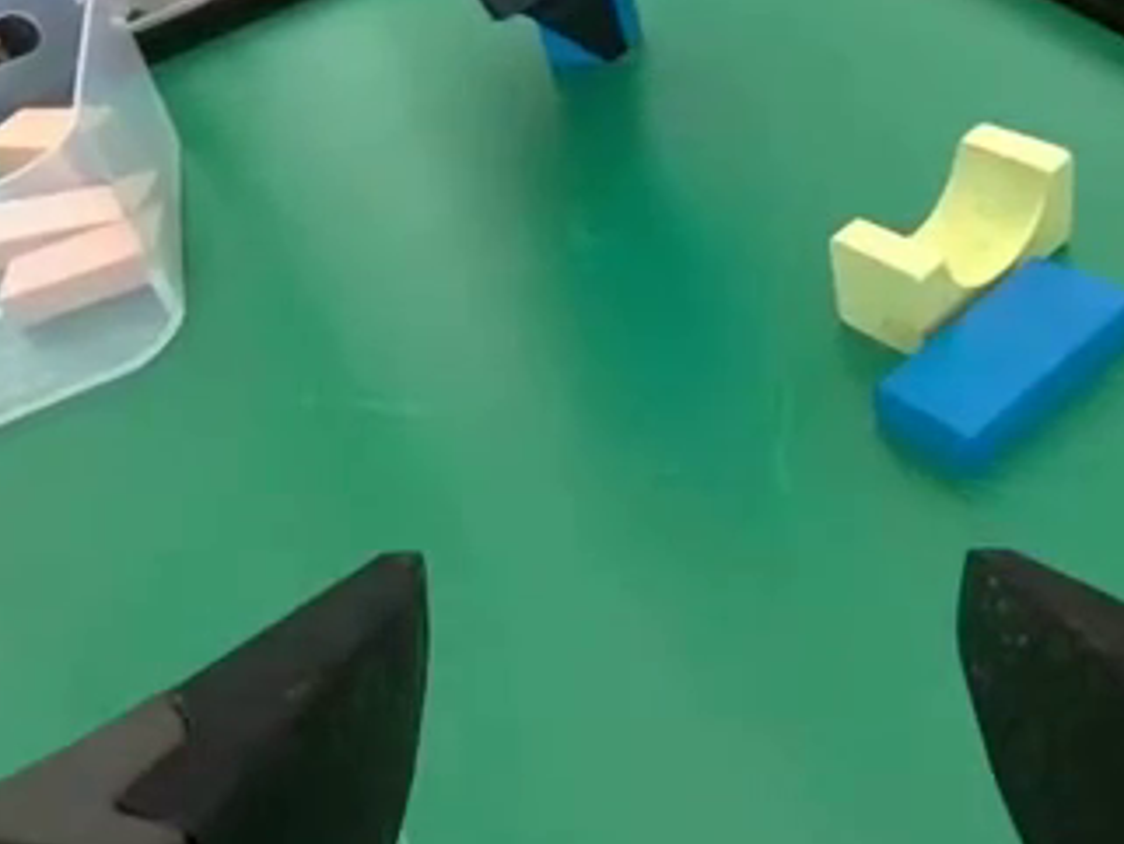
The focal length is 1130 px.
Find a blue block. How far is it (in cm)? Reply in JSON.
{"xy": [1020, 355], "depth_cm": 26.2}
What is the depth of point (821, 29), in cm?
42.0
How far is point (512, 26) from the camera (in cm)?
49.0
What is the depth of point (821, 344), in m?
0.30
